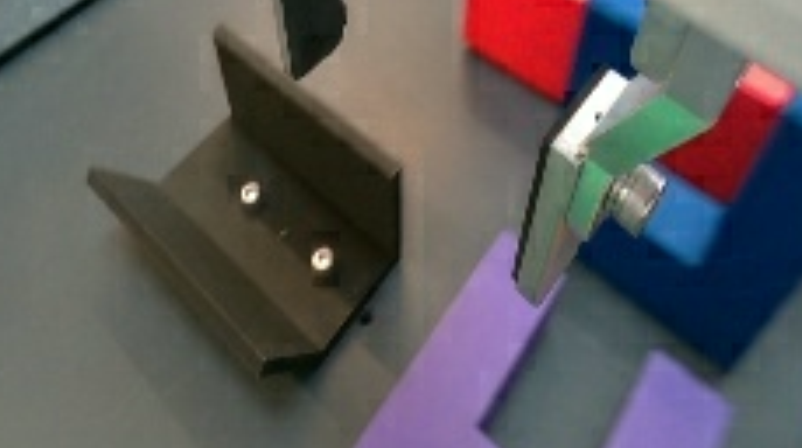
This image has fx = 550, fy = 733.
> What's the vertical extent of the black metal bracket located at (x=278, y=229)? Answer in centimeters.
roughly 4.9 centimetres
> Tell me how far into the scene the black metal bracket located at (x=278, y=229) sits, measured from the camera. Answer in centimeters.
roughly 27.2 centimetres
